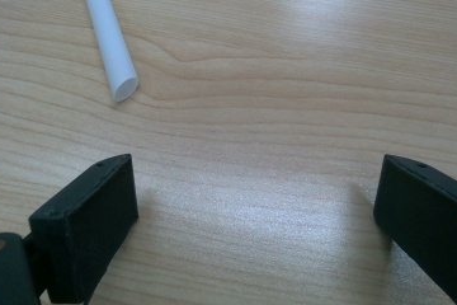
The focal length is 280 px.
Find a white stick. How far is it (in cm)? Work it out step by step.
Location: (123, 80)
Edge pixels: (101, 51), (124, 45)
Span in pixels = sqrt((124 - 101)^2 + (51 - 45)^2) = 24 px
True span ≈ 1.1 cm
Depth = focal length * true span / span in pixels = 280 * 1.1 / 24 = 12.8 cm
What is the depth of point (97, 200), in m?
0.062
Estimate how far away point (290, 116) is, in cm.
12.0
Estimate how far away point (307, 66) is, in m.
0.133
